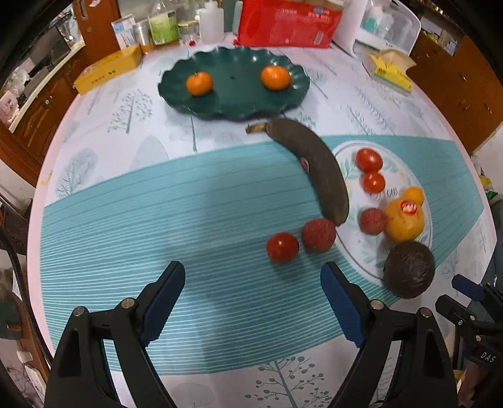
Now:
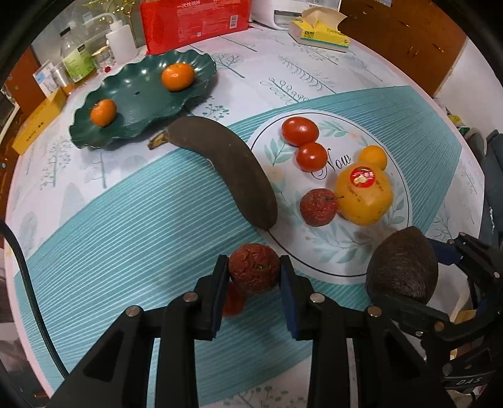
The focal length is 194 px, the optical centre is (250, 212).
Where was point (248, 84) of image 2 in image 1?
[330, 105]
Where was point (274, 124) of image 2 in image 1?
[349, 148]
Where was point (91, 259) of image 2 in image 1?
[166, 210]
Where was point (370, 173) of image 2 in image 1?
[414, 206]
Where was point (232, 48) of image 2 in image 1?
[316, 65]
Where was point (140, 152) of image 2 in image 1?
[236, 132]
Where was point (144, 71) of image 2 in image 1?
[237, 60]
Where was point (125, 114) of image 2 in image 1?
[220, 92]
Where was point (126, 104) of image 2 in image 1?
[221, 84]
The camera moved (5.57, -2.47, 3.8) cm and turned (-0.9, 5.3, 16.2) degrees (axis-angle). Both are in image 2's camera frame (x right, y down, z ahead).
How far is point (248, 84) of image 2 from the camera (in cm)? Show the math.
Same point in image 1: (330, 105)
Lens distortion: too large to triangulate
Estimated depth: about 23.0 cm
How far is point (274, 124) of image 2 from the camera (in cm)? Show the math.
Same point in image 1: (349, 148)
Lens distortion: too large to triangulate
Estimated depth: about 20.1 cm
